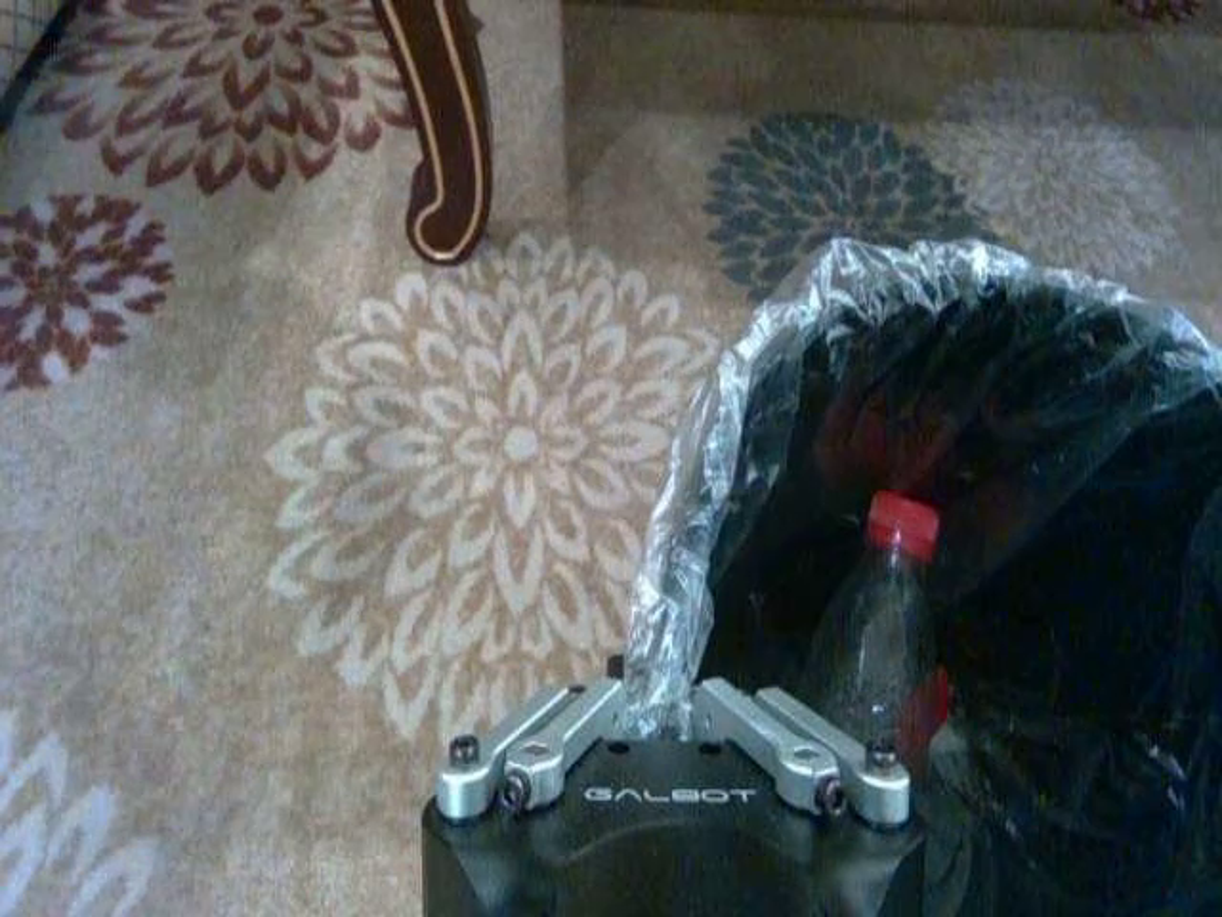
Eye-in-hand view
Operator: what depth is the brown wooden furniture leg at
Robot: 52.4 cm
